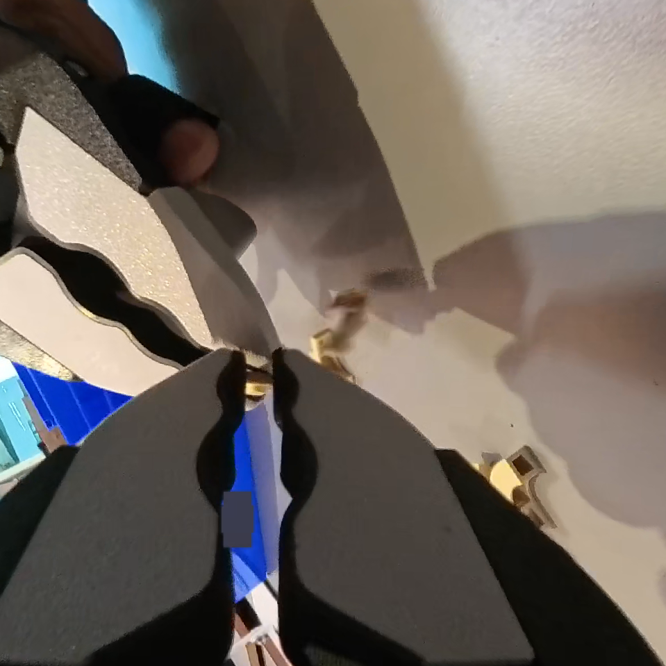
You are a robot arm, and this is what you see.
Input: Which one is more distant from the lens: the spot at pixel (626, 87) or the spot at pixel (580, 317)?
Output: the spot at pixel (580, 317)
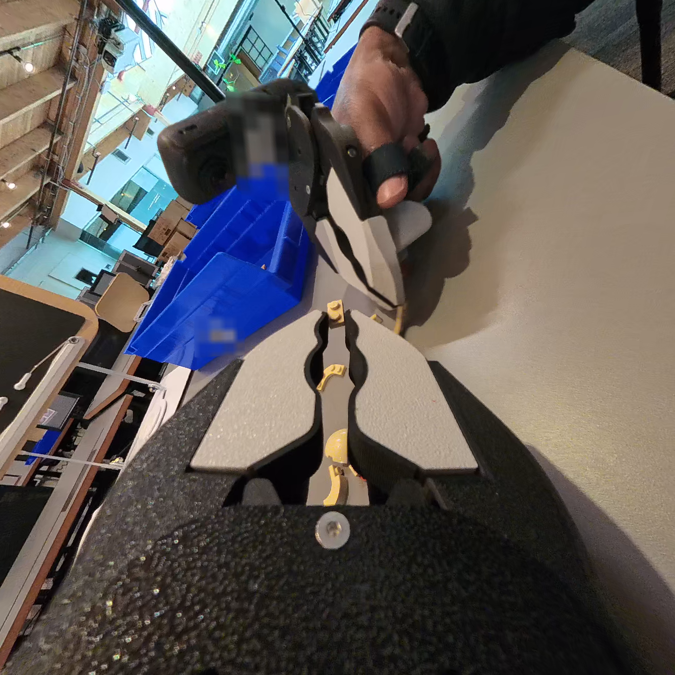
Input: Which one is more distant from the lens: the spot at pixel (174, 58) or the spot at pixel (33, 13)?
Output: the spot at pixel (33, 13)
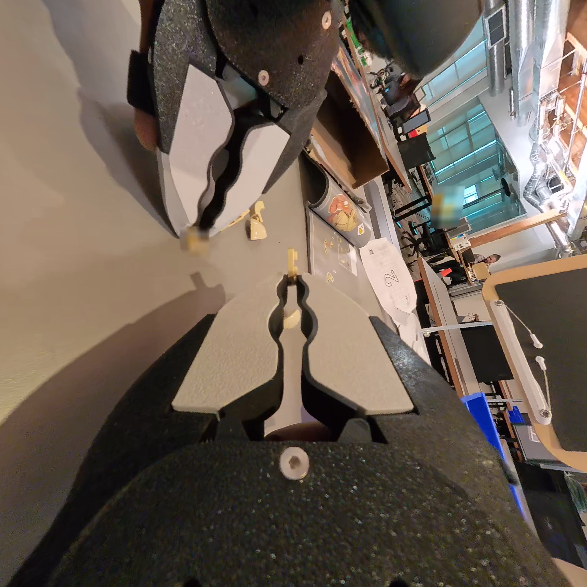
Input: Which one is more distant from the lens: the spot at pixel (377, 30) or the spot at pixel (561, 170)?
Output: the spot at pixel (561, 170)
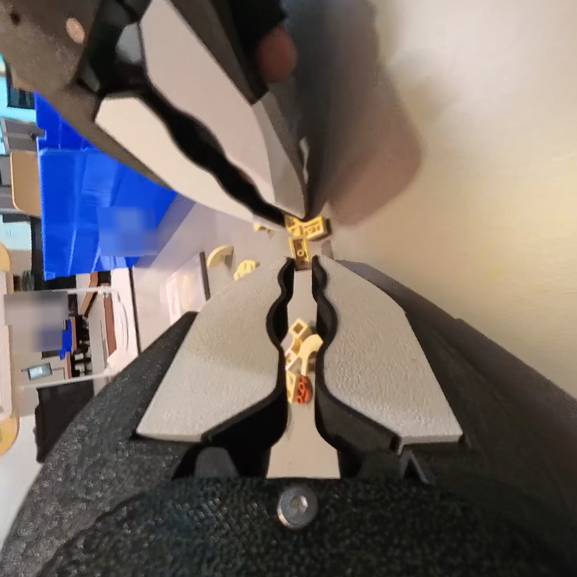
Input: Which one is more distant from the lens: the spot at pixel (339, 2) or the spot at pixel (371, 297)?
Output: the spot at pixel (339, 2)
